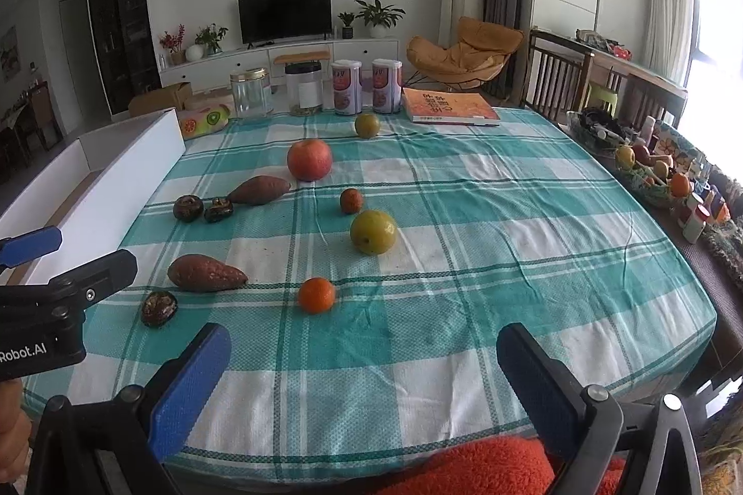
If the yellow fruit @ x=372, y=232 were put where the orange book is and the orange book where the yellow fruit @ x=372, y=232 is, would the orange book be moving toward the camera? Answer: Yes.
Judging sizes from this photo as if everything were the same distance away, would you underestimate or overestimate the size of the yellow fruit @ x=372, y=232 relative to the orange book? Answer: Overestimate.
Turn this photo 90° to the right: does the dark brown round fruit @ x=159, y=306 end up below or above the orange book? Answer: Above.
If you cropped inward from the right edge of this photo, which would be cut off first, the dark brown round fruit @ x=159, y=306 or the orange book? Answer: The orange book.
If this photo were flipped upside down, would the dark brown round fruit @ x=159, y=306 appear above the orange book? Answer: Yes.
